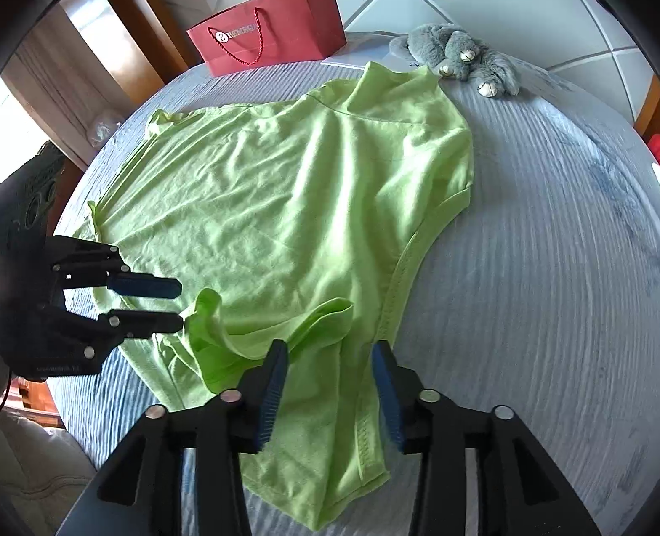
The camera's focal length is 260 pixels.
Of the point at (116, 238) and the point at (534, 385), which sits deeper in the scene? The point at (116, 238), it's more distant.
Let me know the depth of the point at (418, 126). It's roughly 7.9 in from the lens.
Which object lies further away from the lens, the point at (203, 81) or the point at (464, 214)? The point at (203, 81) is more distant.
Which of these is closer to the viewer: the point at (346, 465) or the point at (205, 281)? The point at (346, 465) is closest.
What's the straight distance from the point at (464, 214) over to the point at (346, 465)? I get 7.3 in.
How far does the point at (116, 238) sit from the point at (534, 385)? Roughly 17.8 in in a straight line.
